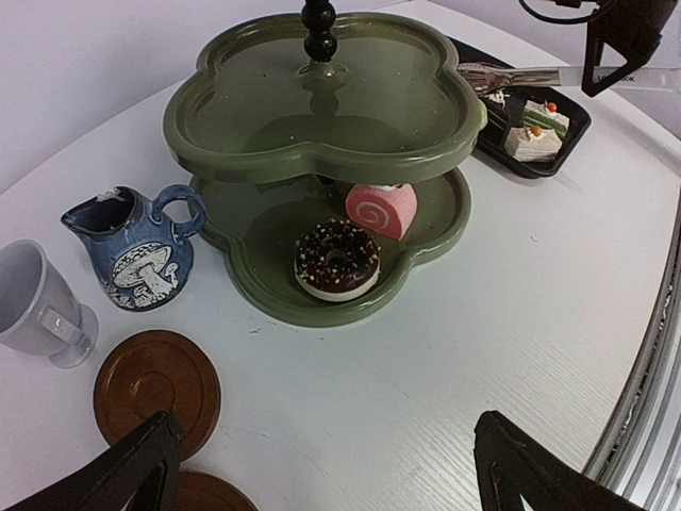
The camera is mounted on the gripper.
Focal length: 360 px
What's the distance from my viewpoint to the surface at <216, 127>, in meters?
0.225 m
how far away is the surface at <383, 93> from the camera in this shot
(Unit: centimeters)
23.8 cm
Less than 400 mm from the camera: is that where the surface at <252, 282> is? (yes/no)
yes
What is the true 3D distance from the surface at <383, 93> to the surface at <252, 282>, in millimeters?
178 mm
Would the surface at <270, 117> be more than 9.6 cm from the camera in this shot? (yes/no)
yes
